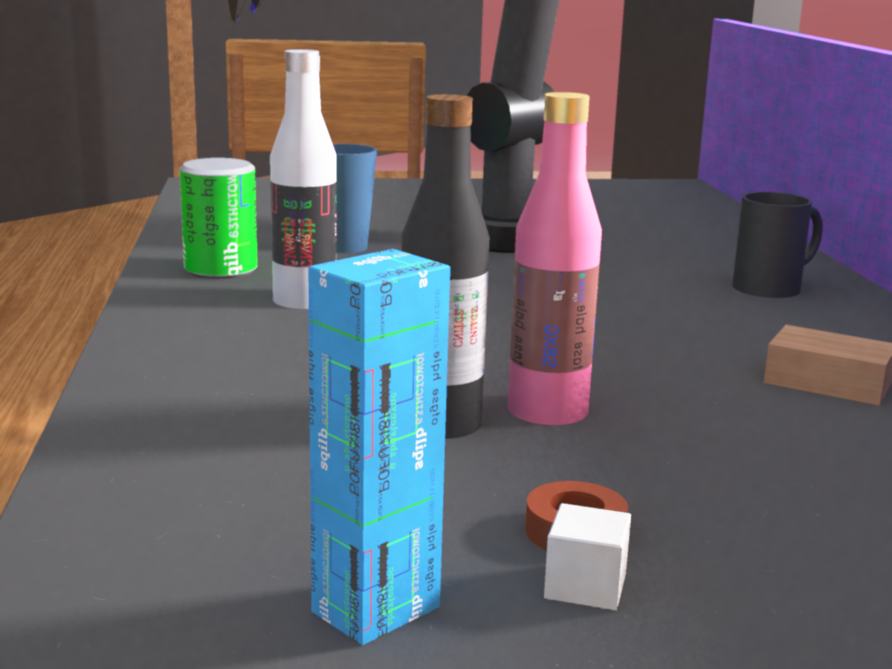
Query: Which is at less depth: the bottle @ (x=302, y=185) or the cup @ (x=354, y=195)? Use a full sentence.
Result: When the bottle @ (x=302, y=185) and the cup @ (x=354, y=195) are compared by distance to the camera, the closer is the bottle.
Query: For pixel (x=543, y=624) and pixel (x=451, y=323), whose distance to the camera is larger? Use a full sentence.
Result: Measured from the camera, the farther of pixel (x=543, y=624) and pixel (x=451, y=323) is pixel (x=451, y=323).
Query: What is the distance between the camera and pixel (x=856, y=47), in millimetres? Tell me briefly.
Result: The z-distance from the camera to pixel (x=856, y=47) is 1261 mm.
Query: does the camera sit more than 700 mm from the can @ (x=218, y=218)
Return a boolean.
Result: true
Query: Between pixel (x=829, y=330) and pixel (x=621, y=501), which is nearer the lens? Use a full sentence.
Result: Of pixel (x=829, y=330) and pixel (x=621, y=501), the one nearer the lens is pixel (x=621, y=501).
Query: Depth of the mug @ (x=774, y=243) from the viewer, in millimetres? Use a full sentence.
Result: The z-distance from the camera to the mug @ (x=774, y=243) is 1142 mm.
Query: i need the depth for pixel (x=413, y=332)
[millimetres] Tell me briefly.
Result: The picture puts pixel (x=413, y=332) at a depth of 540 mm.
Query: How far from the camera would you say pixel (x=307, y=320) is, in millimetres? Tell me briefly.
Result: Looking through the camera, pixel (x=307, y=320) is about 1049 mm away.
